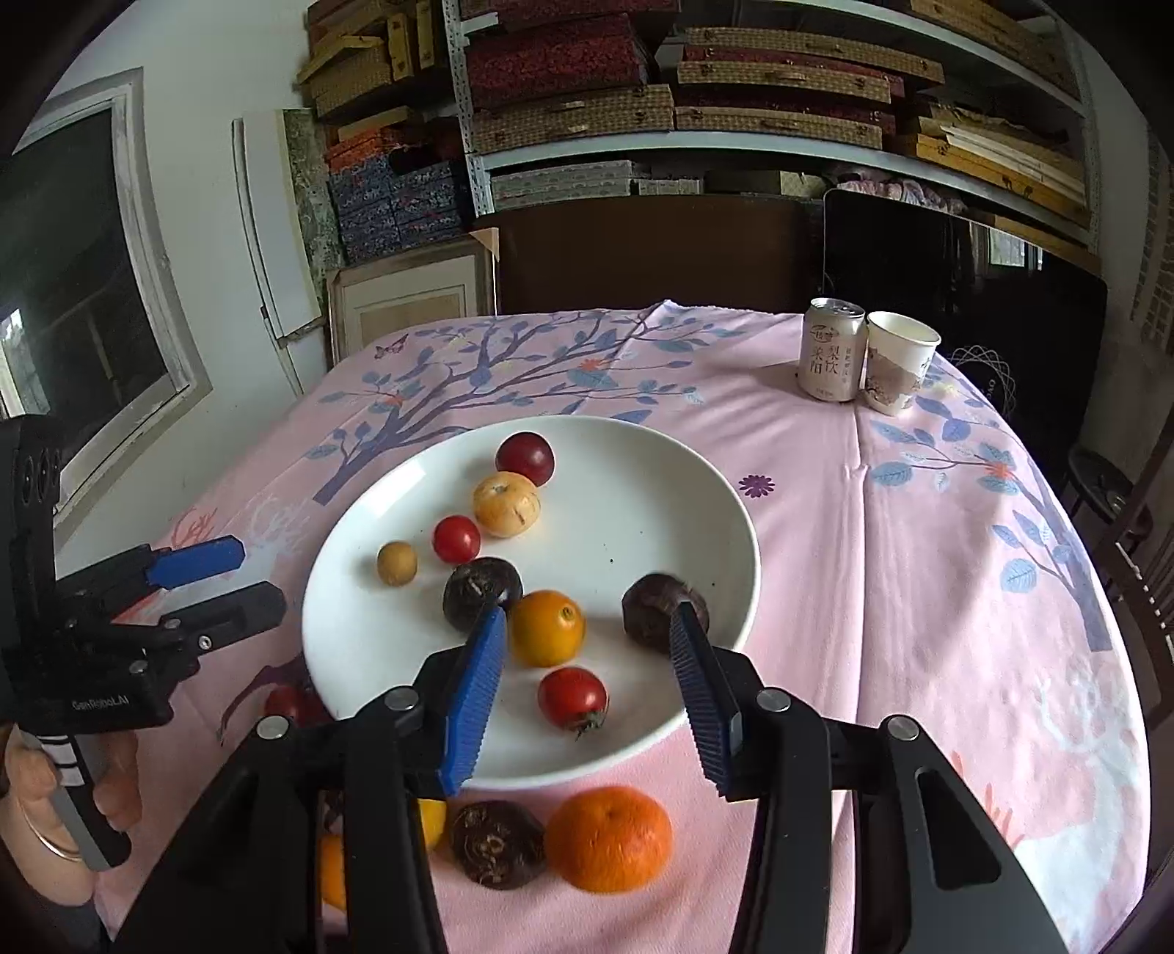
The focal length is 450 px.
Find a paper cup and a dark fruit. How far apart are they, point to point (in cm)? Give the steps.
Paper cup: pixel (902, 346), depth ≈ 30.6 cm
Dark fruit: pixel (654, 597), depth ≈ 20.8 cm
Difference in the image plane ≈ 30.0 cm
Depth difference = 30.6 − 20.8 = 9.8 cm
Distance = √(difference in the image plane² + depth difference²) = √(30.0² + 9.8²) = 31.6 cm
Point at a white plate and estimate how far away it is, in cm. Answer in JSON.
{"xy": [633, 505], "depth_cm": 29.1}
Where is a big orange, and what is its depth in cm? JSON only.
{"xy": [609, 839], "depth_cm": 12.0}
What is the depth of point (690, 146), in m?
0.850
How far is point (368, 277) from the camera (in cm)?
120.1
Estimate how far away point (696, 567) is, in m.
0.247
